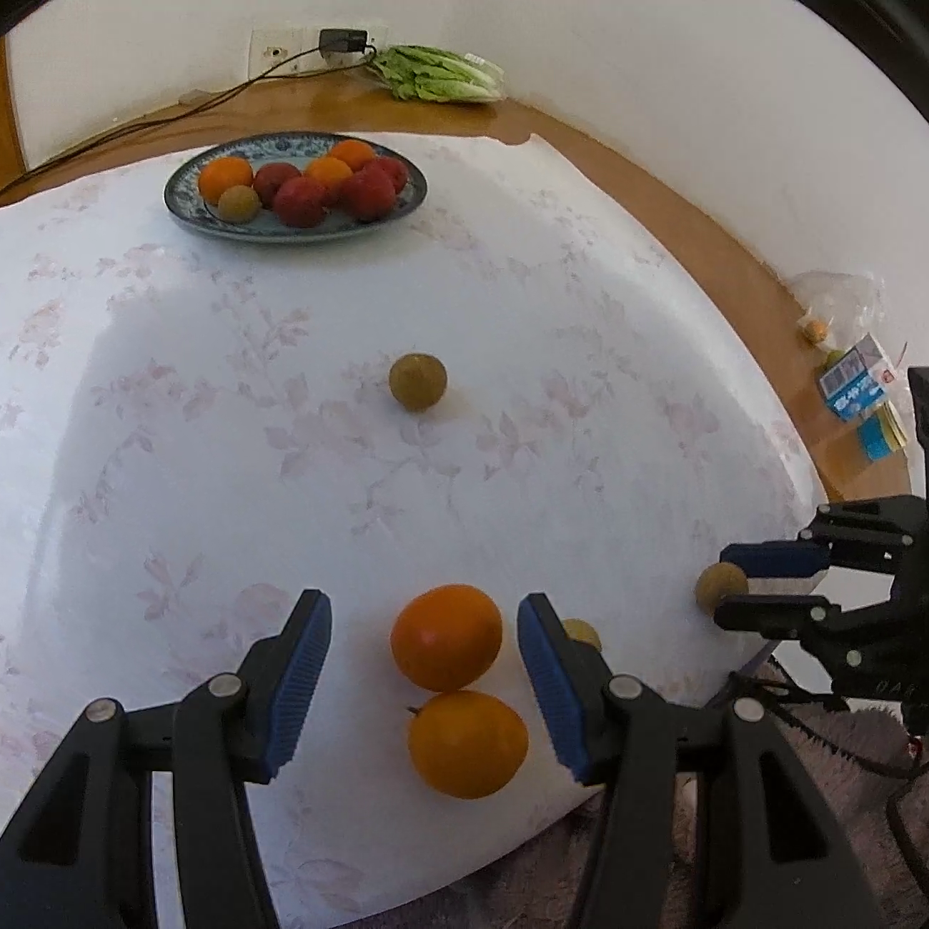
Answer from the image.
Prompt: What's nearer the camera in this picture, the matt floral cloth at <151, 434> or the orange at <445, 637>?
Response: Between the orange at <445, 637> and the matt floral cloth at <151, 434>, the nearer to the camera turns out to be the orange.

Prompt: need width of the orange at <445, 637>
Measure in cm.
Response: The width of the orange at <445, 637> is 3.4 centimeters.

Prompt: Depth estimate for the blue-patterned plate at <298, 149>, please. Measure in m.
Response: From the viewpoint of this photo, the blue-patterned plate at <298, 149> is 0.261 meters away.

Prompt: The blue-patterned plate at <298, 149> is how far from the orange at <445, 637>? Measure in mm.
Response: The orange at <445, 637> and the blue-patterned plate at <298, 149> sit about 357 millimeters from each other.

